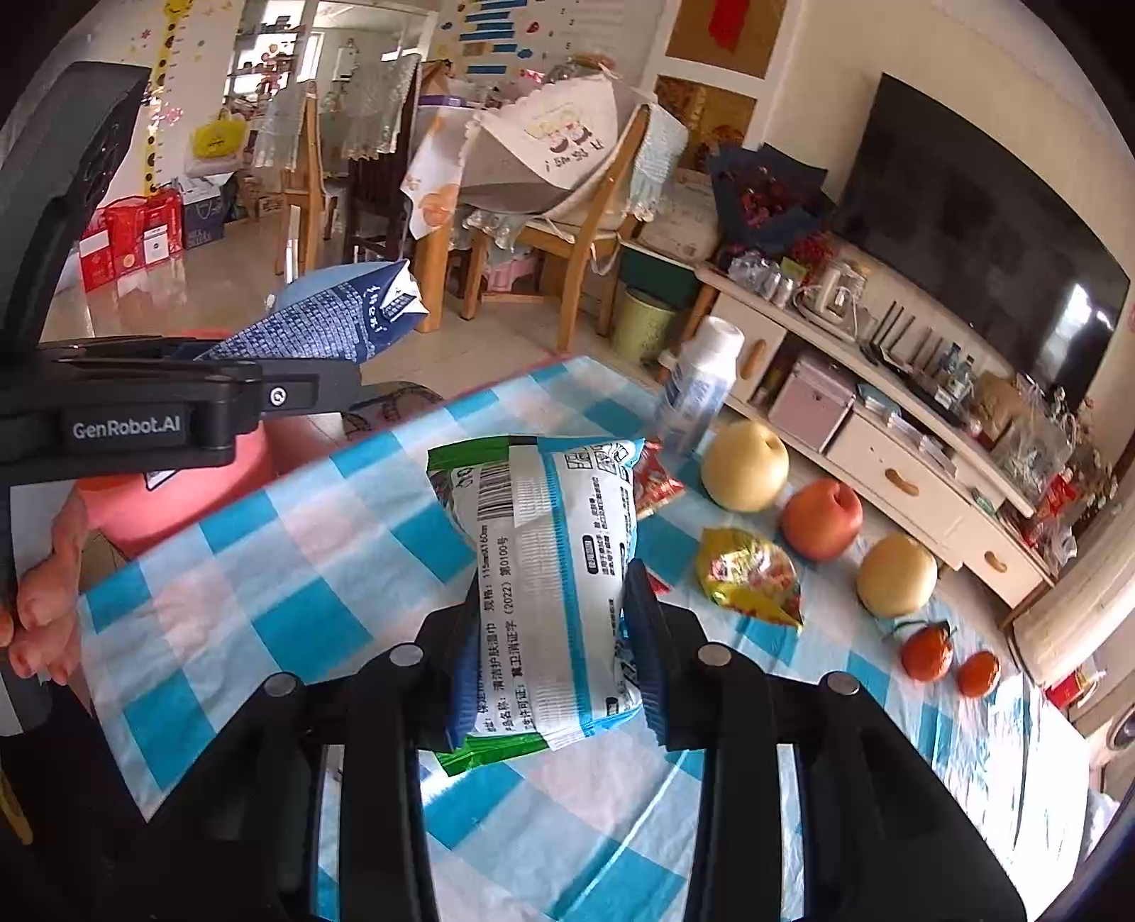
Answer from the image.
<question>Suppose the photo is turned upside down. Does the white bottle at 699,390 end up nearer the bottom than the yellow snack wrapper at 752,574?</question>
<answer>Yes</answer>
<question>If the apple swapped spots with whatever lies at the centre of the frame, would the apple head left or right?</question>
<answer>Left</answer>
